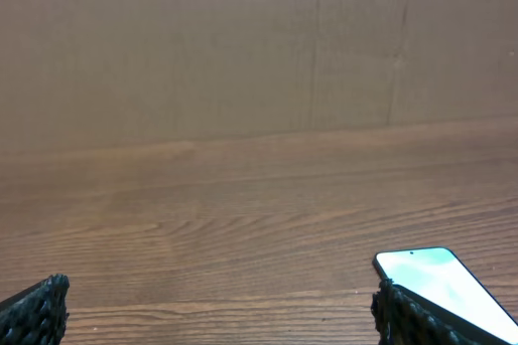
Operator: Would you say the phone at <426, 270> is less than 5 in from the gripper's fingertips?
Robot: No
